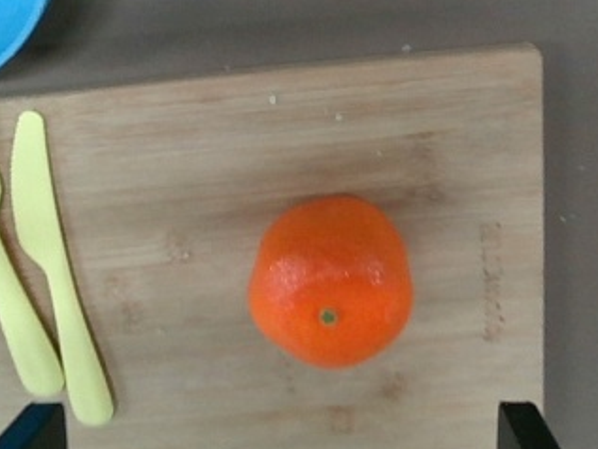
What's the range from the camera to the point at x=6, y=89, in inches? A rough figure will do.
approx. 14 inches

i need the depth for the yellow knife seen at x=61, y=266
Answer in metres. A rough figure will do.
approx. 0.37 metres

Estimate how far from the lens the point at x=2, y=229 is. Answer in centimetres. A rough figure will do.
approx. 36 centimetres

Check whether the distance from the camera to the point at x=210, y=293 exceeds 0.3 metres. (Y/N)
Y

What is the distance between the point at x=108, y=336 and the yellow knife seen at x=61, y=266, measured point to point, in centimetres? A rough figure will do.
approx. 5 centimetres

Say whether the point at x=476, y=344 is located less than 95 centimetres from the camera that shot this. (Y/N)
Y

